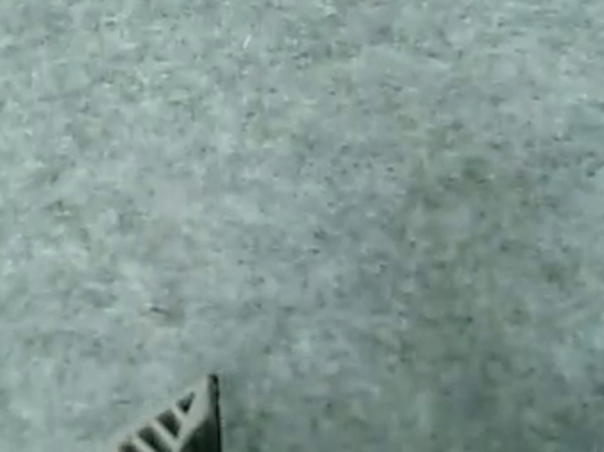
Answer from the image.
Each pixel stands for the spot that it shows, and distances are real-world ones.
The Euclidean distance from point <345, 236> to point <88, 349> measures 5.1 cm.
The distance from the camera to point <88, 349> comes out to 14.2 cm.
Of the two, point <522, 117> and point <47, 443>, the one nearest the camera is point <47, 443>.
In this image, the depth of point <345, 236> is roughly 15.2 cm.
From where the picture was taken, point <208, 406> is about 11.4 cm away.
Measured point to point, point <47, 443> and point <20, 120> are 7.1 cm apart.
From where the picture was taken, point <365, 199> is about 15.7 cm away.
